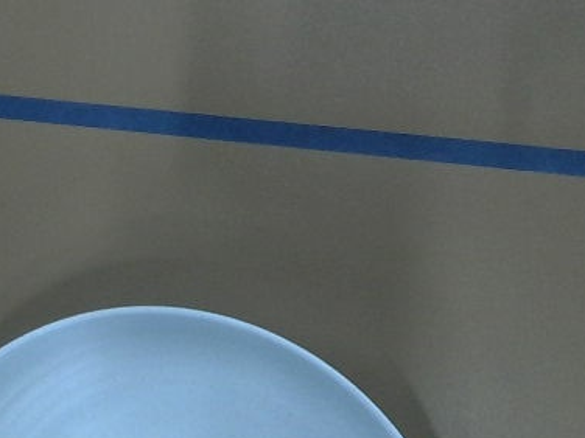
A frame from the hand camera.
estimated depth of pixel (92, 401):
300 mm
viewer distance to pixel (517, 323):
284 mm
sensor-to-pixel (143, 238) distance:
302 mm
pixel (459, 426) depth from viewpoint:
290 mm
viewer distance to pixel (461, 437):
290 mm
pixel (385, 6) z-depth:
281 mm
pixel (33, 107) distance to camera:
303 mm
